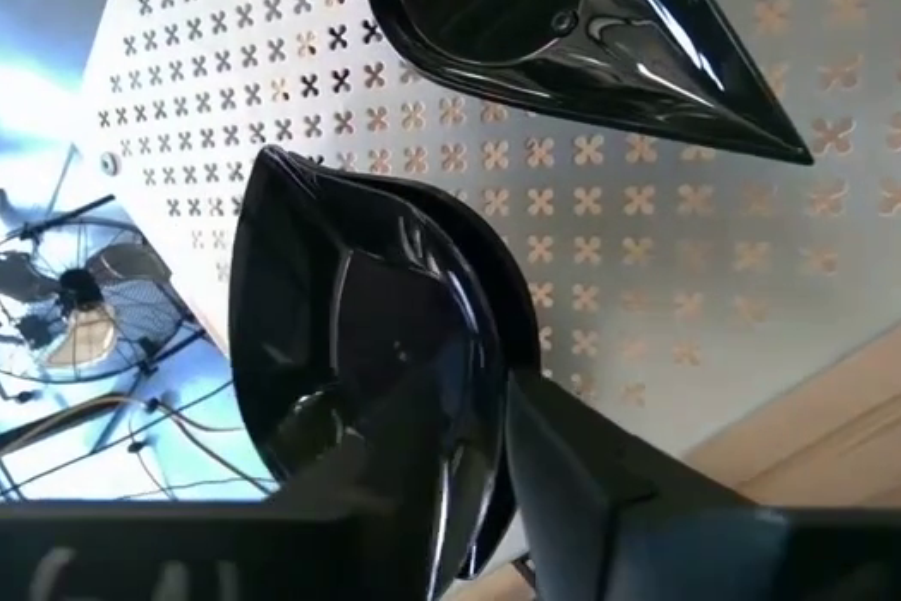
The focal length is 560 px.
Query: Is the separation between the teardrop plate at pixel [563, 36] and the tool tip below 1 inch? (yes/no)
Result: no
